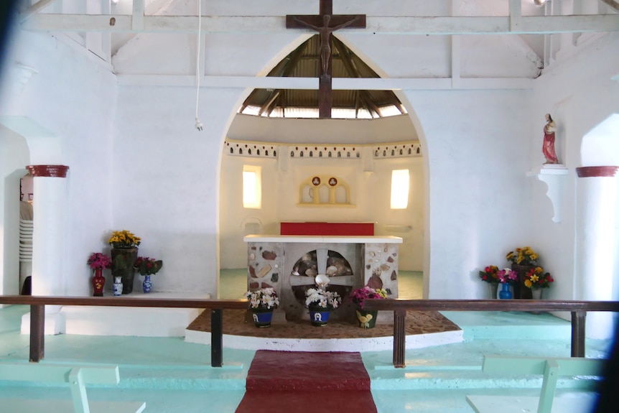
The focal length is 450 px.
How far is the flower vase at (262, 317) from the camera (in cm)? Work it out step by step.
Edges: (252, 317), (272, 317)
True size: about 26.1 cm
Apparent size = 272 - 252 = 20 px
Depth = focal length * true size / apparent size = 450 * 26.1 / 20 = 587.2 cm
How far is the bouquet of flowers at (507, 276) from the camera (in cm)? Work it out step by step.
Edges: (497, 276), (517, 276)
True size: about 32.2 cm
Apparent size = 517 - 497 = 20 px
Depth = focal length * true size / apparent size = 450 * 32.2 / 20 = 724.5 cm
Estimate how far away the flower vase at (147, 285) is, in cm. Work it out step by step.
Edges: (147, 274), (147, 293)
True size: about 30.1 cm
Apparent size = 293 - 274 = 19 px
Depth = focal length * true size / apparent size = 450 * 30.1 / 19 = 712.9 cm
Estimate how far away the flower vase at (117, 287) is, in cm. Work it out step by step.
Edges: (117, 276), (117, 296)
True size: about 30.5 cm
Apparent size = 296 - 276 = 20 px
Depth = focal length * true size / apparent size = 450 * 30.5 / 20 = 686.2 cm
